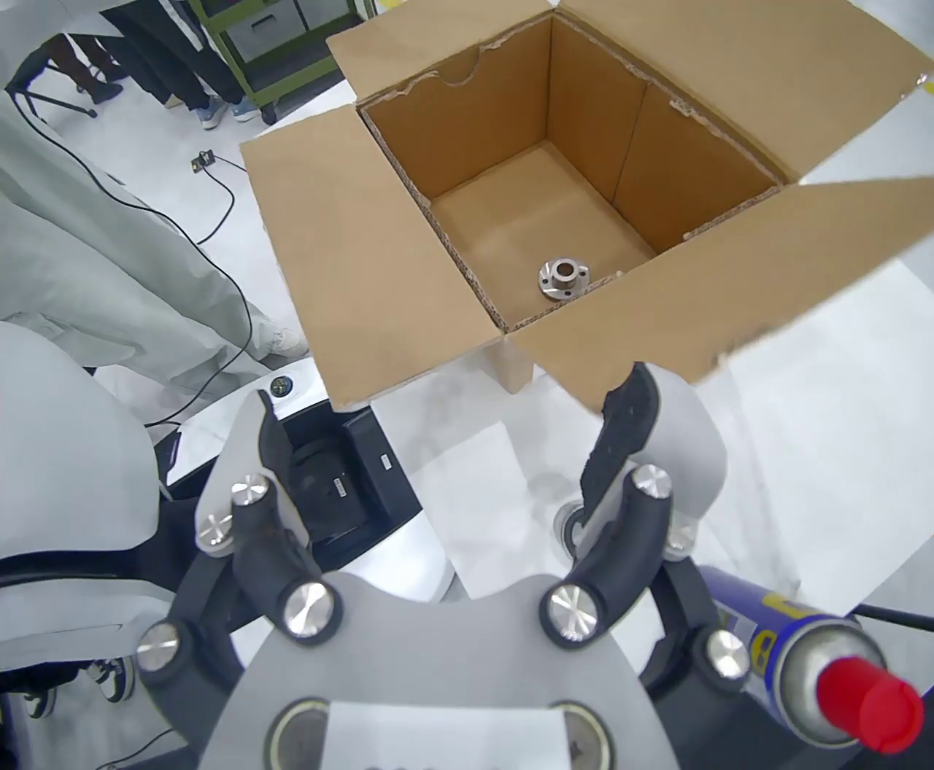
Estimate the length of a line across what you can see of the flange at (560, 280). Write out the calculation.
Real size ≈ 5.8 cm
Endpoints: (538, 280), (589, 280)
Size in pixels = 589 - 538 = 51 px
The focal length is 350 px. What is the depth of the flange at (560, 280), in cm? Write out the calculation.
Depth = focal length * real size / size in pixels = 350 * 5.8 / 51 = 39.8 cm
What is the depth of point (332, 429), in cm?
79.2
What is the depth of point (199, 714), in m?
0.053
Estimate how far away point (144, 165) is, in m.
1.695
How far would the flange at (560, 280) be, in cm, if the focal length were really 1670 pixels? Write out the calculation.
Depth = focal length * real size / size in pixels = 1670 * 5.8 / 51 = 189.9 cm
